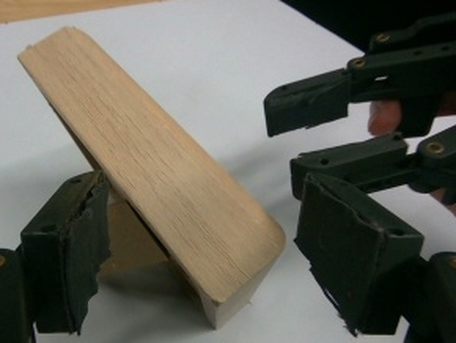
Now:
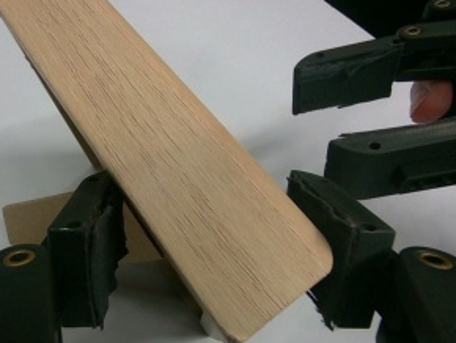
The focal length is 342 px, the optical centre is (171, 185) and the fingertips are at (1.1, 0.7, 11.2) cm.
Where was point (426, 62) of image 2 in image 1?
[375, 85]
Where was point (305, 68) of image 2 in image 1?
[273, 100]
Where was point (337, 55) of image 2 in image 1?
[298, 88]
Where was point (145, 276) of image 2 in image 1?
[154, 279]
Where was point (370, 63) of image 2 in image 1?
[325, 92]
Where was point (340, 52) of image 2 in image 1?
[300, 85]
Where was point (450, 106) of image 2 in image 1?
[401, 119]
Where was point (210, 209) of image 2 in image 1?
[196, 212]
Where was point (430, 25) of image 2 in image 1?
[372, 57]
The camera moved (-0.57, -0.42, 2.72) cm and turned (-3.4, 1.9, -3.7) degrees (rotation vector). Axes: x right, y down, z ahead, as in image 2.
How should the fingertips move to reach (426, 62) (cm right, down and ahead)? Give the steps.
In image 1: (375, 85)
Lens distortion: small
Without the rotation = (375, 85) rotated by (3.4, -1.9, 3.7) degrees = (370, 78)
Parallax in x = 370 - 426 = -56 px
Pixels from centre = 370 - 171 = 199 px
Depth = (focal length * move right - pixels from centre * move ahead) / parallax = (342 * (-0.57) - 199 * 2.72) / (-56) = (-194.94 - 541.28) / (-56) = -736.22 / (-56) = 13.1 cm
Right of the camera: about 9.9 cm
Down from the camera: about -4.8 cm
From the fingertips = (right, down, depth) - fingertips = (9.9, -4.8, 13.1) - (1.1, 0.7, 11.2) = (8.8, -5.5, 1.9) cm
Is that point where the fingertips would close? no
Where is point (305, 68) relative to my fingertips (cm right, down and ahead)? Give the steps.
In image 1: (273, 100)
Lens distortion: small
Without the rotation = (273, 100) rotated by (3.4, -1.9, 3.7) degrees = (268, 86)
Parallax in x = 268 - 305 = -37 px
Pixels from centre = 268 - 171 = 97 px
Depth = (focal length * move right - pixels from centre * move ahead) / parallax = (342 * (-0.57) - 97 * 2.72) / (-37) = (-194.94 - 263.84) / (-37) = -458.78 / (-37) = 12.4 cm
Right of the camera = (x - centre x) * depth / focal length = (305 - 171) * 12.4 / 342 = 4.9 cm
Down from the camera = (y - centre y) * depth / focal length = (68 - 185) * 12.4 / 342 = -4.2 cm
From the fingertips = (right, down, depth) - fingertips = (4.9, -4.2, 12.4) - (1.1, 0.7, 11.2) = (3.8, -4.9, 1.2) cm
Is that point where the fingertips would close? no
